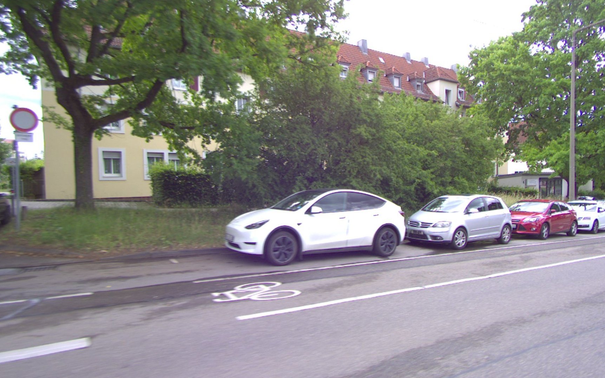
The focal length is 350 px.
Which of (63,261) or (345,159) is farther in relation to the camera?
(345,159)

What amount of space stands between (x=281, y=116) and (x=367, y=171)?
4.21m

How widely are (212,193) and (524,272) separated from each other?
50.4 feet

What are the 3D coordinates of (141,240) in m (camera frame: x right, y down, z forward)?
(-3.96, 1.21, 8.46)

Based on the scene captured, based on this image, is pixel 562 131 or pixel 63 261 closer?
pixel 63 261

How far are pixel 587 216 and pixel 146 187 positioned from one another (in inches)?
944

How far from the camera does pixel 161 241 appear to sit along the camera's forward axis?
8619 mm

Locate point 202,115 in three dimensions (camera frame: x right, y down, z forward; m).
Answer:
(-3.60, -2.54, 12.50)

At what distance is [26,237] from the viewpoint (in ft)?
26.0

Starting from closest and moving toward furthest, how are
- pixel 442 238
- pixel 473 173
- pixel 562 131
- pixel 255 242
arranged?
pixel 255 242, pixel 442 238, pixel 473 173, pixel 562 131

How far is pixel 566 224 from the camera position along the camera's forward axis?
564 inches

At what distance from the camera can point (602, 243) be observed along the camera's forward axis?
11547mm

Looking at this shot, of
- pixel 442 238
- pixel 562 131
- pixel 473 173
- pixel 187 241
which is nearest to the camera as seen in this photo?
pixel 187 241

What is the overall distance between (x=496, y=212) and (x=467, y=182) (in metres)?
4.99

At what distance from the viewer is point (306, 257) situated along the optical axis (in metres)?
7.98

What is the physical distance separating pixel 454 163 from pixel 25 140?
632 inches

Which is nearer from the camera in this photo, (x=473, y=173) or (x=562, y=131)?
(x=473, y=173)

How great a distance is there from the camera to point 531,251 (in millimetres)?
9629

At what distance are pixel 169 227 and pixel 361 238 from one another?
5.28 meters

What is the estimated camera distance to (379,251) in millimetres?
8558

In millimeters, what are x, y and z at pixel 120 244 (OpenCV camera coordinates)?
(-4262, 1250, 8086)

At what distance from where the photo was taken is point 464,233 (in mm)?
10289

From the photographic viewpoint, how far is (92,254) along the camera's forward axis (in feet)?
24.3
